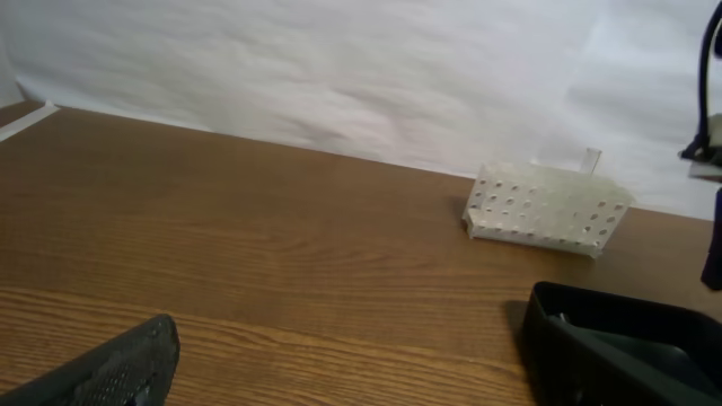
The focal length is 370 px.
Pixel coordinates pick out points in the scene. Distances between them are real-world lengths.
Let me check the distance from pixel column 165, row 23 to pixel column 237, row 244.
I get 39.3 cm.
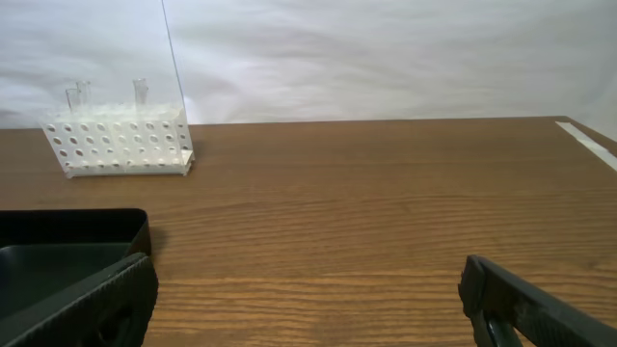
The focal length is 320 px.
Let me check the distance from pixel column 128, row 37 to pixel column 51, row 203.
I get 30.8 cm.
